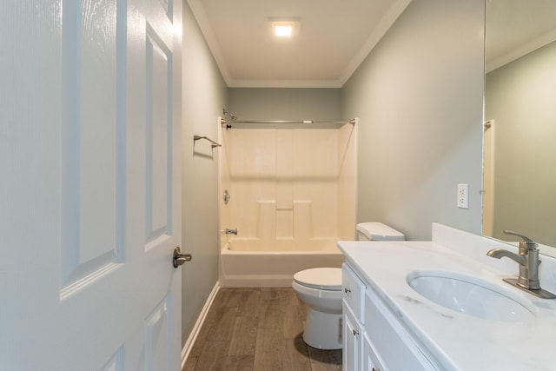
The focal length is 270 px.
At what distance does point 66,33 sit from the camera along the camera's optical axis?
0.46m

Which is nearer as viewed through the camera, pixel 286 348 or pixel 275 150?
pixel 286 348

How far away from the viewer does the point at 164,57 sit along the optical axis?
2.86 feet

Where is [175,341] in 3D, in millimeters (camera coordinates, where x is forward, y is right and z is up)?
(969, -367, -557)

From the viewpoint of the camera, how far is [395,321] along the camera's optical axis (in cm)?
78

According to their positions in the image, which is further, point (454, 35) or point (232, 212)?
point (232, 212)

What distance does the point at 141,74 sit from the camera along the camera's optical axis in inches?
27.5

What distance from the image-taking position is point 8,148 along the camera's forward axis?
36cm

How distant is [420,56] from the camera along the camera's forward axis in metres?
1.65

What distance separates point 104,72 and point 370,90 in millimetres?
2391

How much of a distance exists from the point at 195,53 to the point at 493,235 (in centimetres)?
212

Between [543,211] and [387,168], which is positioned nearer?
[543,211]

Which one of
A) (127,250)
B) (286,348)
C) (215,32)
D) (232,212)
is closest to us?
(127,250)

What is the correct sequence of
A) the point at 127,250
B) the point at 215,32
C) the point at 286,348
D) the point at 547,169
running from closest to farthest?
the point at 127,250, the point at 547,169, the point at 286,348, the point at 215,32

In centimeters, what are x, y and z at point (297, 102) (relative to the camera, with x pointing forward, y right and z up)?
(355, 26, 109)

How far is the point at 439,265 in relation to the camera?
109 cm

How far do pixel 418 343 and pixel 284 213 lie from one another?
297 cm

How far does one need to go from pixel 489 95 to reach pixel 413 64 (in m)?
0.71

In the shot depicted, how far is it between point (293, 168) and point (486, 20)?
262 centimetres

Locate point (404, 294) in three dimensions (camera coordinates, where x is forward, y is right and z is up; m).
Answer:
(0.80, 0.37, -0.32)

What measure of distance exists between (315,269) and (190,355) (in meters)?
1.05

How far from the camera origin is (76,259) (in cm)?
49

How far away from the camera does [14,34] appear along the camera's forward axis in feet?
1.20
